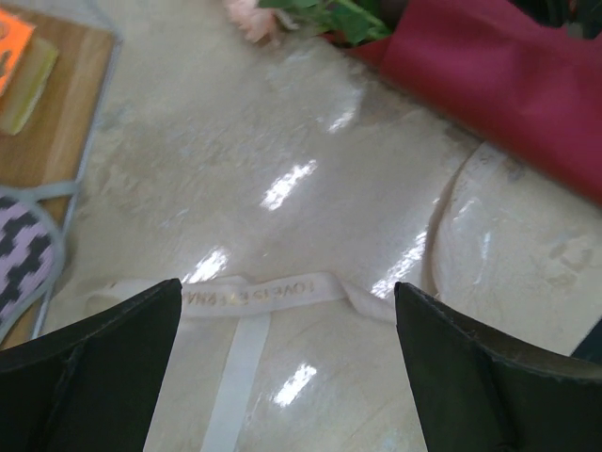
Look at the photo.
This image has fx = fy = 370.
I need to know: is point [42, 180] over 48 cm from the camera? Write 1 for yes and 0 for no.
0

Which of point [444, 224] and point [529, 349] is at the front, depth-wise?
Point [529, 349].

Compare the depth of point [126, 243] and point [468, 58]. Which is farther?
Point [126, 243].

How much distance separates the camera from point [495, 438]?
7.2 cm.

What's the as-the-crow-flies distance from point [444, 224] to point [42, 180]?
31.9 cm.

